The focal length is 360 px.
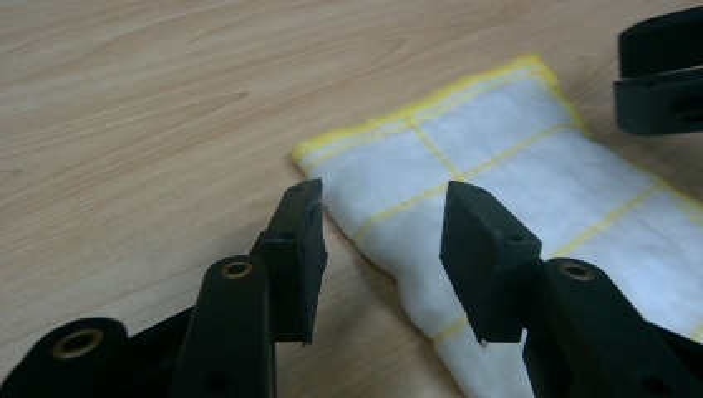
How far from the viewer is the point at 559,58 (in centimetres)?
22.2

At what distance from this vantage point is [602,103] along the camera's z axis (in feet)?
0.668

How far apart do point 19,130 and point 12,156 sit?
0.045 feet

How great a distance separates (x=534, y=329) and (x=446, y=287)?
4.9 cm

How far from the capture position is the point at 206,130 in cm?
15.6

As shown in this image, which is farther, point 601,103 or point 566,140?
point 601,103

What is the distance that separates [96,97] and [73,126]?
0.018 metres

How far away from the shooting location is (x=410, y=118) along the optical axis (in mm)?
174

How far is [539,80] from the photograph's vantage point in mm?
201

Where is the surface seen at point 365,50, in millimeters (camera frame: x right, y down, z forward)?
(8, -83, 200)

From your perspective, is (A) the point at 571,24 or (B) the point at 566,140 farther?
(A) the point at 571,24

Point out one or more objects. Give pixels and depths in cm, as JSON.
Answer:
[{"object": "cloth", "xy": [498, 156], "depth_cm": 16.9}]

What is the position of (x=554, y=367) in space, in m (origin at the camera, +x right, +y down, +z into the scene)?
(0.036, 0.030, 0.063)

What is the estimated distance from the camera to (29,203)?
0.128 m

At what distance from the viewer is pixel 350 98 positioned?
0.583 feet

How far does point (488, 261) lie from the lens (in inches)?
2.94

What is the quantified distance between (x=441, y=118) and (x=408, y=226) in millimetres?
72

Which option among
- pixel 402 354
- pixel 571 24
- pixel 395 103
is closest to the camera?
pixel 402 354
